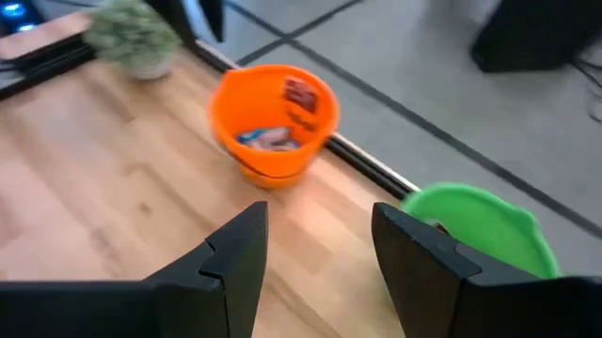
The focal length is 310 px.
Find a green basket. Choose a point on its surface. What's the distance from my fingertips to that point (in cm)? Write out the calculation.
Where the fingertips would meet: at (329, 220), depth ≈ 10.9 cm
Green basket: at (475, 230), depth ≈ 35.8 cm
Forward = object depth - fingertip depth = 35.8 - 10.9 = 24.9 cm
Right of the fingertips ≈ 19.7 cm
Down from the fingertips ≈ 5.5 cm
Total distance = √(forward² + right² + down²) = √(24.9² + 19.7² + 5.5²) = 32.2 cm
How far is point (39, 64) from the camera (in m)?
0.594
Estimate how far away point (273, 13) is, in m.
2.306
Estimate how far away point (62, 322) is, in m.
0.034
